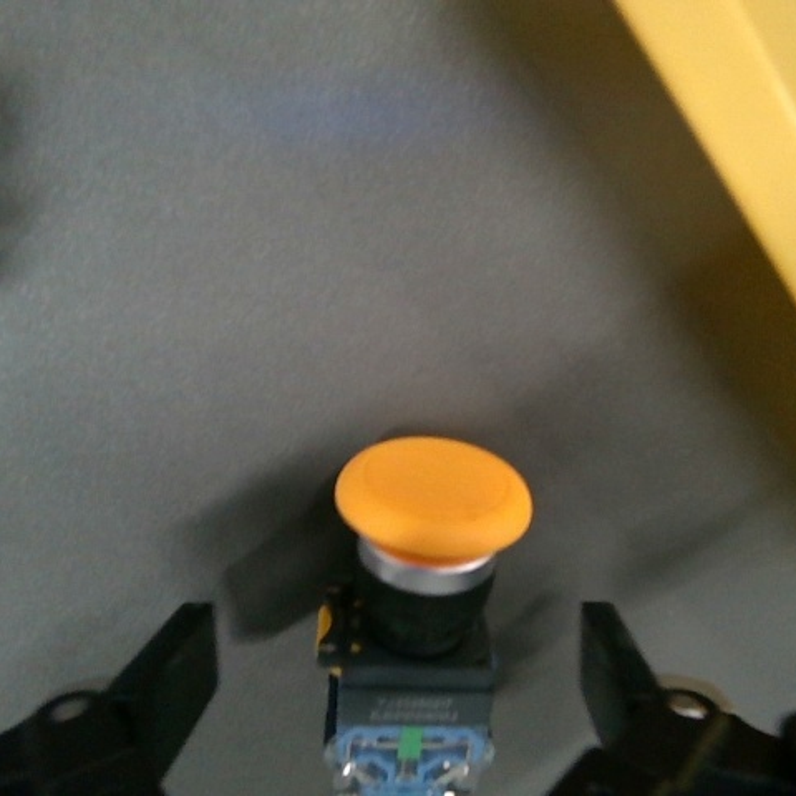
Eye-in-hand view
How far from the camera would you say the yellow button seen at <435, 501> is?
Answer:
Roughly 112 mm.
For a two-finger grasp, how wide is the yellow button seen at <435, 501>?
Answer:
Maybe 35 mm.
